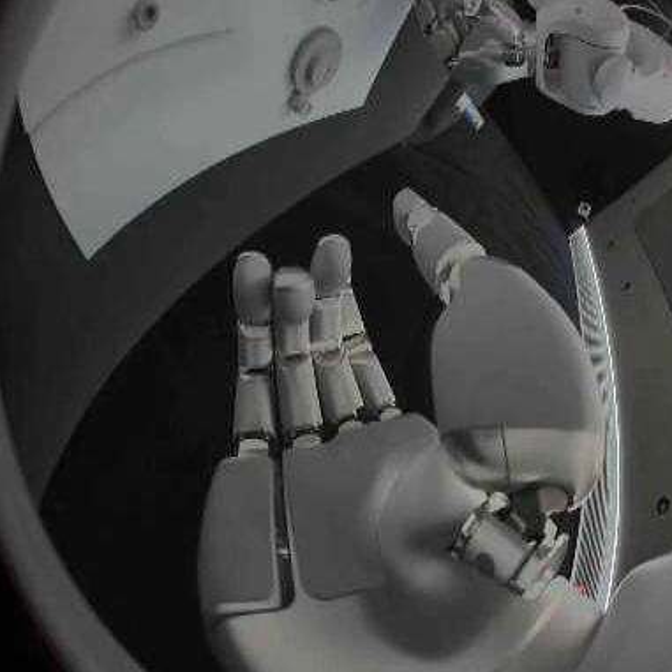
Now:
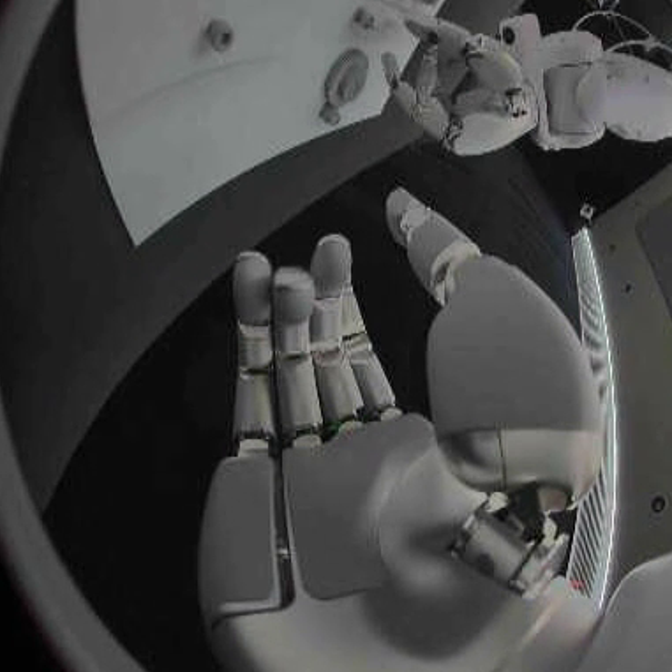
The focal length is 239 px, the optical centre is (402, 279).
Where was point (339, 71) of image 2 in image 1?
[306, 53]
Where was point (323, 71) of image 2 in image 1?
[287, 53]
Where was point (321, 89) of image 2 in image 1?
[287, 74]
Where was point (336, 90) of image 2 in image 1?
[303, 75]
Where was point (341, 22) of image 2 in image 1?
out of view
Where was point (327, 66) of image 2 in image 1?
[291, 46]
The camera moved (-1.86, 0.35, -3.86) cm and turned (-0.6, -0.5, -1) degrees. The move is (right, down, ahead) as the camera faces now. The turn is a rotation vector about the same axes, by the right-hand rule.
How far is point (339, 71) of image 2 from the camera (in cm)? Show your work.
Match in image 1: (306, 53)
Lens distortion: too large to triangulate
Depth by eye ~ 20.7 cm
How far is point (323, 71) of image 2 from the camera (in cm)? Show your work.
Match in image 1: (287, 53)
Lens distortion: too large to triangulate
Depth by eye ~ 20.2 cm
